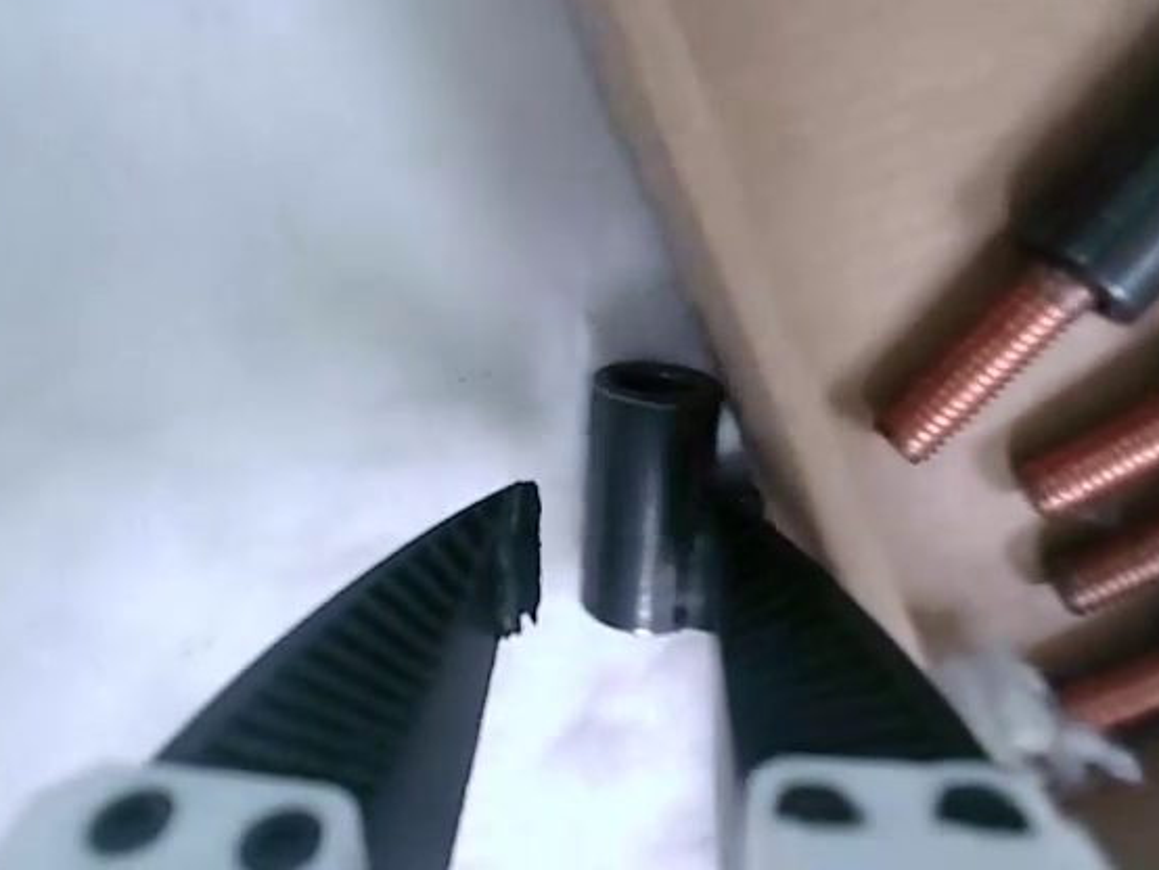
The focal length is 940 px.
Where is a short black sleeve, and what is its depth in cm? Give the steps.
Pixel: (649, 494)
Opposite edges: (646, 630), (656, 362)
Size in pixels = √((656 - 646)² + (630 - 362)²) = 268 px
Physical size ≈ 3.3 cm
Depth = focal length × physical size / size in pixels = 940 × 3.3 / 268 = 11.6 cm
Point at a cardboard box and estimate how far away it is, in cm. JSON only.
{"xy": [743, 139], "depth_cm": 11.2}
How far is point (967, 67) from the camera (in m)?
0.111
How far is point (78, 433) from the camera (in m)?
0.118
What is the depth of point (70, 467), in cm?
12.0
